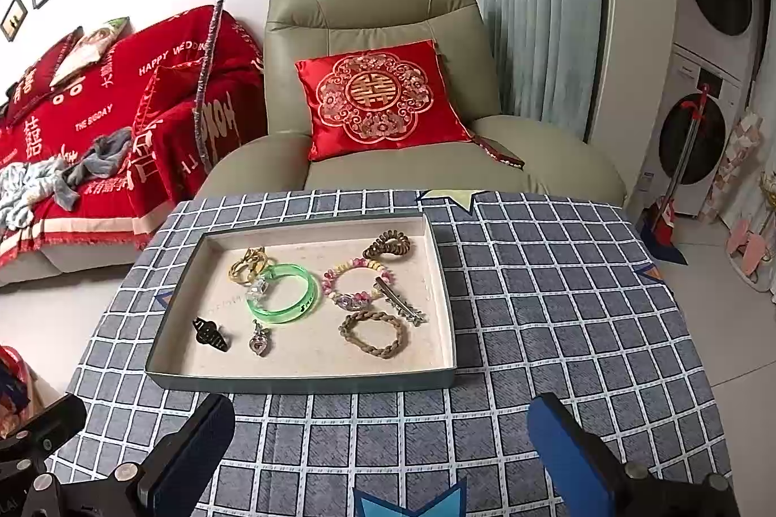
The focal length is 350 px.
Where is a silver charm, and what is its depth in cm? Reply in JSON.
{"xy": [406, 311], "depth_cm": 34.5}
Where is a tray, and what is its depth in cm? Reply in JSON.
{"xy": [308, 359], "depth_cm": 31.7}
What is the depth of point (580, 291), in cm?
35.5
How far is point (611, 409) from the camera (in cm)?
25.9
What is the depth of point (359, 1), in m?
0.819
